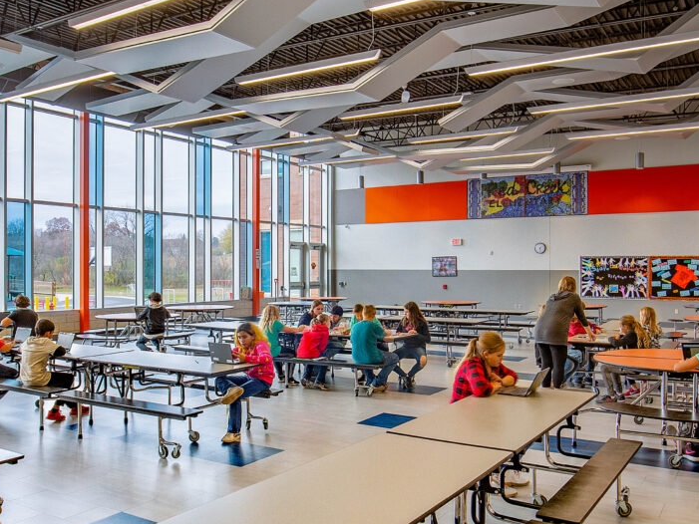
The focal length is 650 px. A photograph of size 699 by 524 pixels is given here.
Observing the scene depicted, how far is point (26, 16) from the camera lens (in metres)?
10.2

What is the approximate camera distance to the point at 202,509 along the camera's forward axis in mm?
2468

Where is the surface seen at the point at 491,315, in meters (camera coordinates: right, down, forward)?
(3.36, 1.25, 15.56)

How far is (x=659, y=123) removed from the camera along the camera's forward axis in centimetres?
1430

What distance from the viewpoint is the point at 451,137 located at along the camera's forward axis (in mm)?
13852

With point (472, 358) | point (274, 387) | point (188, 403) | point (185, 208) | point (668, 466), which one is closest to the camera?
point (472, 358)

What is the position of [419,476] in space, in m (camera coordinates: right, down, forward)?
(0.30, 0.93, 2.85)

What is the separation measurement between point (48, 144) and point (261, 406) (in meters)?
8.84

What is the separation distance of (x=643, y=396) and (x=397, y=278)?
44.4 ft

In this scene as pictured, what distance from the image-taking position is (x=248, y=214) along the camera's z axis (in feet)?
62.4

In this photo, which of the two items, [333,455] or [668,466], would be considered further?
[668,466]

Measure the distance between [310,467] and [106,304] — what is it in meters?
13.0

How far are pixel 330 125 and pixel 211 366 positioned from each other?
1149cm

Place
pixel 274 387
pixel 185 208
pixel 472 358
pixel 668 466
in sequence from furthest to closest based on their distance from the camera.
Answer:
pixel 185 208 → pixel 274 387 → pixel 668 466 → pixel 472 358

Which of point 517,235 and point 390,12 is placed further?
point 517,235

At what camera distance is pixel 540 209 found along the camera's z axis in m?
19.1

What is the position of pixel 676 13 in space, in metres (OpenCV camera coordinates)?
(4.97, -3.80, 9.87)

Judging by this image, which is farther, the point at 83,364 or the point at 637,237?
the point at 637,237

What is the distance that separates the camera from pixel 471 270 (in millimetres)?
20231

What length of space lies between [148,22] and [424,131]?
33.2 feet

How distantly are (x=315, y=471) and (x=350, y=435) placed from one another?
12.0ft

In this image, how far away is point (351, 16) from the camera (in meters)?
10.4

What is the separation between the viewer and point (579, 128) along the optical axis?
16394 mm
